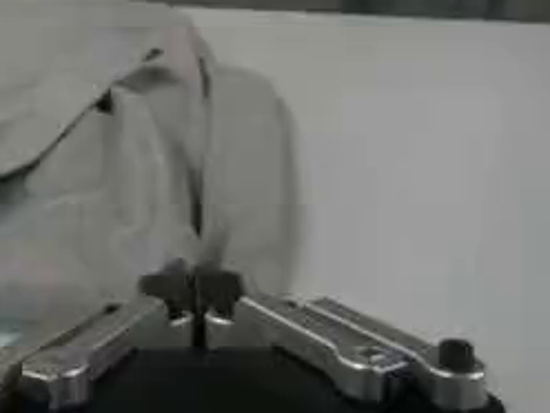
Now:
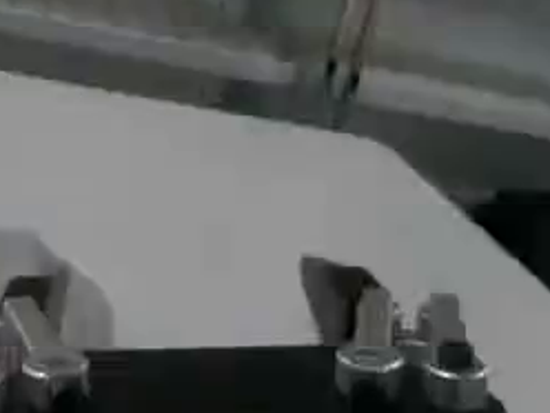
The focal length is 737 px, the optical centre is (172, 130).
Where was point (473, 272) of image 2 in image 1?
out of view
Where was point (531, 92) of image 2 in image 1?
out of view
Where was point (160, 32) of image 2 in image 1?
out of view
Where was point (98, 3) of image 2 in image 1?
out of view
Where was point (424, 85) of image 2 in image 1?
out of view
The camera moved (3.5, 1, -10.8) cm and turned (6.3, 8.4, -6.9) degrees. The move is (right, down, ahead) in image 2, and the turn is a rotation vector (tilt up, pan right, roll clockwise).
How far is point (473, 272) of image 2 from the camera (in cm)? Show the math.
In image 1: out of view, so can't triangulate
Depth: about 49.1 cm
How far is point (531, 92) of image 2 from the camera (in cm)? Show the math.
In image 1: out of view, so can't triangulate
Depth: about 158.9 cm
